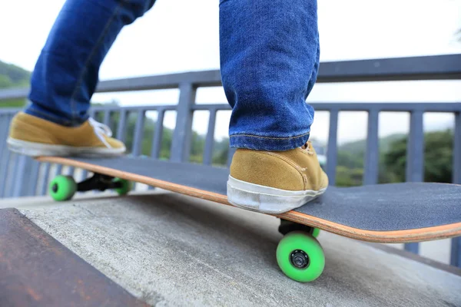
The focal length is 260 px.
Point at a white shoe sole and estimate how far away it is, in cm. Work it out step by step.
Pixel: (59, 150)
Edges: (8, 146), (122, 153)
Apparent span = √((122 − 8)² + (153 − 146)²) = 114 px
True span ≈ 26.3 cm
Depth = focal length × true span / apparent span = 260 × 26.3 / 114 = 60.0 cm
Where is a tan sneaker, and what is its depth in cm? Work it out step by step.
Pixel: (61, 138)
Edges: (10, 133), (124, 144)
Apparent span = √((124 − 10)² + (144 − 133)²) = 115 px
True span ≈ 27.1 cm
Depth = focal length × true span / apparent span = 260 × 27.1 / 115 = 61.3 cm
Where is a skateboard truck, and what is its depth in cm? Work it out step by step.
Pixel: (88, 184)
Edges: (49, 188), (130, 183)
Apparent span = √((130 − 49)² + (188 − 183)²) = 81 px
True span ≈ 20.2 cm
Depth = focal length × true span / apparent span = 260 × 20.2 / 81 = 64.8 cm
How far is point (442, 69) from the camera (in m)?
0.641
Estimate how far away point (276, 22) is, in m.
0.342
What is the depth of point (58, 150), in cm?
61.5
